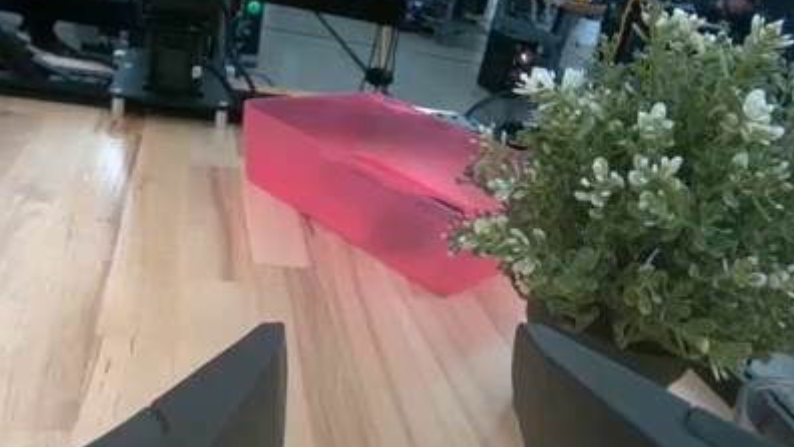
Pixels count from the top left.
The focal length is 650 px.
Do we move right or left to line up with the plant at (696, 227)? right
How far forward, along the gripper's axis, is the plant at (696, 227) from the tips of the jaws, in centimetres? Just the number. 12.3
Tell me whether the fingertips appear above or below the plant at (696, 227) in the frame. below
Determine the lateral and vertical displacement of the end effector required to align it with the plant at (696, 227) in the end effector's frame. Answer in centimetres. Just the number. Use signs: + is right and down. [11.5, 2.1]
